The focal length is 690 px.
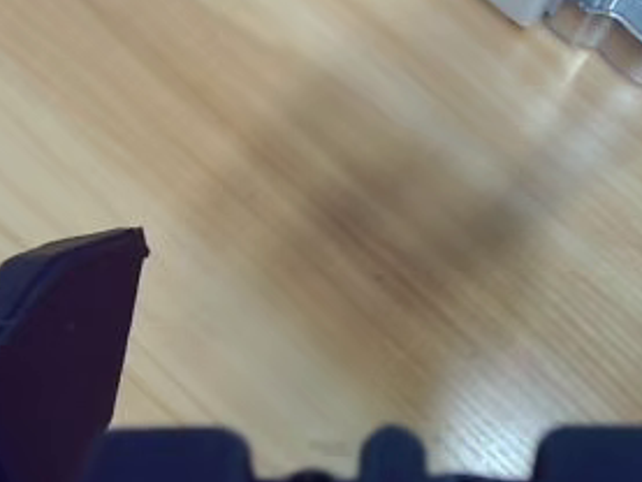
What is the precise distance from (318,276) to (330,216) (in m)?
0.021

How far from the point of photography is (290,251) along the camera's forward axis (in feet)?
0.787

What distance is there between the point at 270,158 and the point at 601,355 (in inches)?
5.20

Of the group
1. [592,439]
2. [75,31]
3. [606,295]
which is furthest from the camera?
[75,31]

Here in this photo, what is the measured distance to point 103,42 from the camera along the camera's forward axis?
257mm

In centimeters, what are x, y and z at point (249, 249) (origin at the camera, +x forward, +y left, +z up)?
(24.2, 2.5, -0.3)

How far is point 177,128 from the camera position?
25.0cm

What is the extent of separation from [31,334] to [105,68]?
0.188m

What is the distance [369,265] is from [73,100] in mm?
121

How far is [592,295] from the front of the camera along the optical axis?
0.737ft

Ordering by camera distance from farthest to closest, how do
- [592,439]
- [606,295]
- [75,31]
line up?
[75,31] → [606,295] → [592,439]

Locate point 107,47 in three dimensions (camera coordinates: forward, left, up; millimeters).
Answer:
(257, 75, 69)

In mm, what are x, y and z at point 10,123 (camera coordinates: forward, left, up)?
(258, 110, 41)

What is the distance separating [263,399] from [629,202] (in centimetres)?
14.2

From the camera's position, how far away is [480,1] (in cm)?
24.1

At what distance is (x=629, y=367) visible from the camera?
0.220 meters

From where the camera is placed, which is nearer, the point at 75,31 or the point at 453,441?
the point at 453,441

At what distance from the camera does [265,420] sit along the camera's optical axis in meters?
0.235

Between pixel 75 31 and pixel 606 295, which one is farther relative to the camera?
pixel 75 31

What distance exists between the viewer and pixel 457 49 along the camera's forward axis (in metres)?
0.240

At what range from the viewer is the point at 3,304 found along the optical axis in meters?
0.089

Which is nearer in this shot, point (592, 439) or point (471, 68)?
point (592, 439)

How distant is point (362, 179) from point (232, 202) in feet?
0.151
